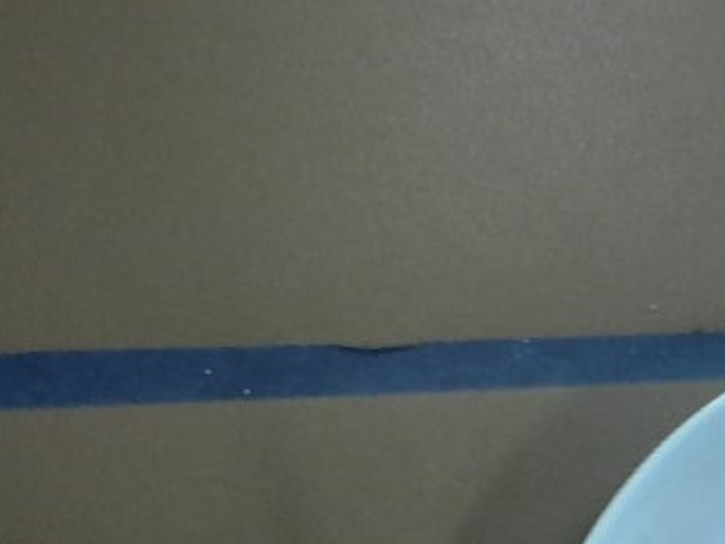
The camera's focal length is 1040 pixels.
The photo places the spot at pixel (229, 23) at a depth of 8.1 inches.
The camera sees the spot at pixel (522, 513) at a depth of 7.2 inches.
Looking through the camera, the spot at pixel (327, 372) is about 7.3 inches away.
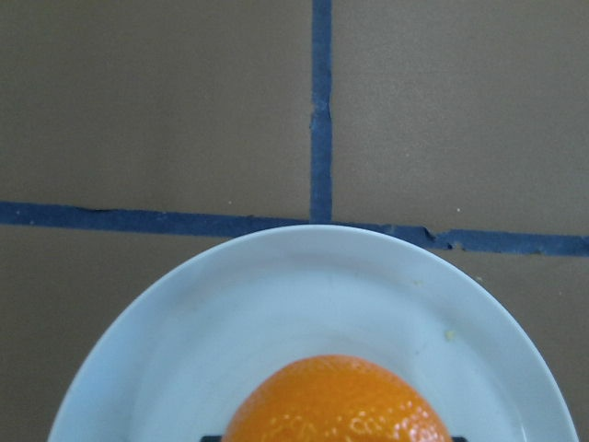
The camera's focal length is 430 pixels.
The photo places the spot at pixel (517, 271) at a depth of 7.3 inches.
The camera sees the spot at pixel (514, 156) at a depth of 7.9 inches.
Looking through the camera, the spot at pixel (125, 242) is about 7.0 inches away.
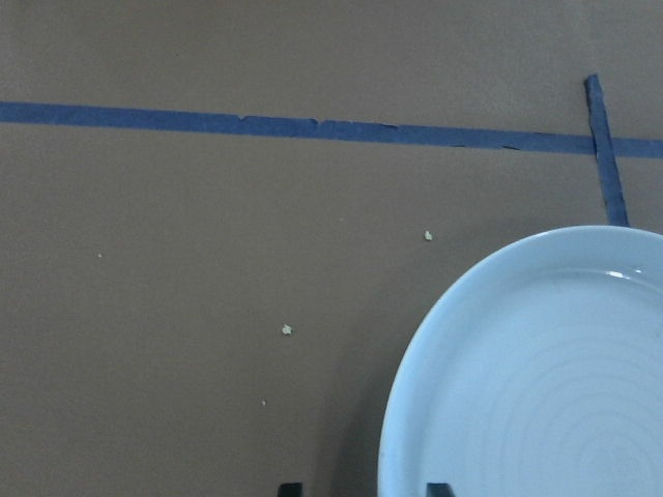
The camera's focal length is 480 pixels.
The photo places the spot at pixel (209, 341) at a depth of 7.0 inches.
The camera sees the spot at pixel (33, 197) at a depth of 7.3 inches.
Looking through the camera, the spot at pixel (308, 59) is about 8.7 inches away.
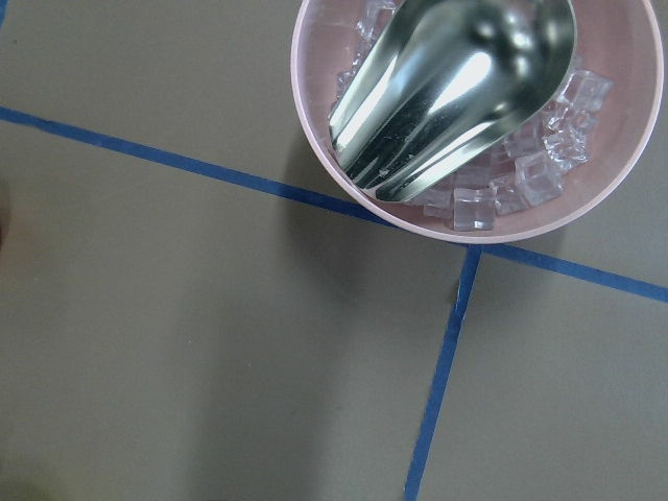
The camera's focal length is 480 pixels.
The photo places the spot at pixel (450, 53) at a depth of 10.9 inches.
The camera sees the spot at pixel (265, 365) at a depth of 13.6 inches.
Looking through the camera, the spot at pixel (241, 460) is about 13.4 inches away.
